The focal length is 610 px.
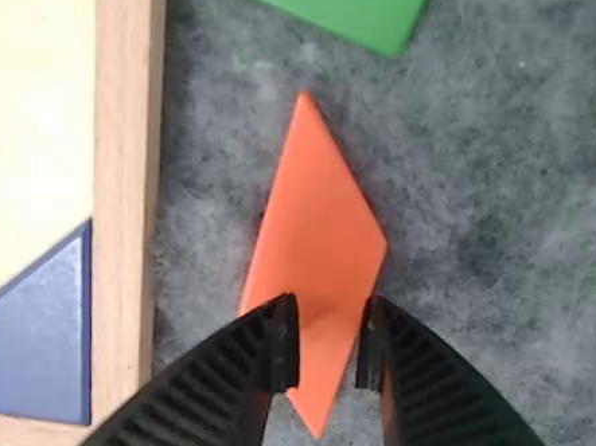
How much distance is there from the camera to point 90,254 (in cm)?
13.1

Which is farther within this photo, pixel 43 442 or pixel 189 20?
pixel 43 442

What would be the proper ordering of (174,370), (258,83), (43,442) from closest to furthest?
(174,370) → (258,83) → (43,442)

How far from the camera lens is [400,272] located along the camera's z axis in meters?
0.135

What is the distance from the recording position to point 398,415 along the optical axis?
0.299ft

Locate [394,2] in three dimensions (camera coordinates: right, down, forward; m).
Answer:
(0.018, -0.040, 0.110)

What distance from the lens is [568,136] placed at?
0.122 metres

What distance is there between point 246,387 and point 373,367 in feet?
0.089

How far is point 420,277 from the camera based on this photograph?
13.5cm

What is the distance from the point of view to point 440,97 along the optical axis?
4.78 inches

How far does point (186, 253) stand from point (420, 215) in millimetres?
52

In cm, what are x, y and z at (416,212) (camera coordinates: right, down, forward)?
(2.5, -0.2, 13.0)

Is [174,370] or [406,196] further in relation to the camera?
[406,196]

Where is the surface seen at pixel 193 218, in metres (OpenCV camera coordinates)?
(-0.023, -0.001, 0.134)

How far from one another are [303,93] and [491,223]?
1.93 inches

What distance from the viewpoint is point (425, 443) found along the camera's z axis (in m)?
0.085

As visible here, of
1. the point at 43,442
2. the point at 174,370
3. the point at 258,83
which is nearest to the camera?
the point at 174,370

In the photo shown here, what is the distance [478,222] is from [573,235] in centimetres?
2.1

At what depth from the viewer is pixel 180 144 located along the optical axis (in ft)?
0.423

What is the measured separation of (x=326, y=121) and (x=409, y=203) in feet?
0.082

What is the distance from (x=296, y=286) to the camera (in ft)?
0.429

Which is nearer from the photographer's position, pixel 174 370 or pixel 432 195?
pixel 174 370

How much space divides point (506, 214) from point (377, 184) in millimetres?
28
